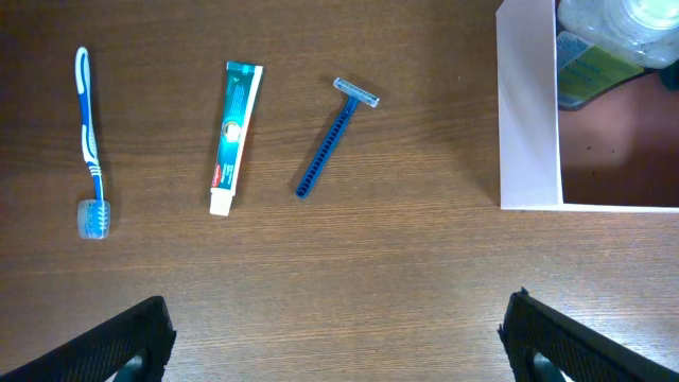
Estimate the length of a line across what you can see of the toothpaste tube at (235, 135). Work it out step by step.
Actual size ≈ 14.4 cm
Endpoints: (226, 214), (245, 64)
Size in the image = √((245 - 226)² + (214 - 64)²) = 151 px
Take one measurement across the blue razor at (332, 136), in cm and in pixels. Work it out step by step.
Actual size ≈ 11.3 cm
Endpoints: (301, 197), (358, 87)
Size in the image = √((358 - 301)² + (197 - 87)²) = 124 px
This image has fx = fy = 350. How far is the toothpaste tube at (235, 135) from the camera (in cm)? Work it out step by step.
Depth = focal length × actual size / size in the image = 350 × 14.4 / 151 = 33.4 cm
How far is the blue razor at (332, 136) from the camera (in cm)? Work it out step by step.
Depth = focal length × actual size / size in the image = 350 × 11.3 / 124 = 31.9 cm
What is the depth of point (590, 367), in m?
0.06
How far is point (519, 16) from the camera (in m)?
0.28
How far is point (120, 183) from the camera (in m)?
0.33
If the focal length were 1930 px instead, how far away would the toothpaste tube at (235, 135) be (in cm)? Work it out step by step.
Depth = focal length × actual size / size in the image = 1930 × 14.4 / 151 = 184.1 cm
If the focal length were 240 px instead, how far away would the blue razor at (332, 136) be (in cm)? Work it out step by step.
Depth = focal length × actual size / size in the image = 240 × 11.3 / 124 = 21.9 cm
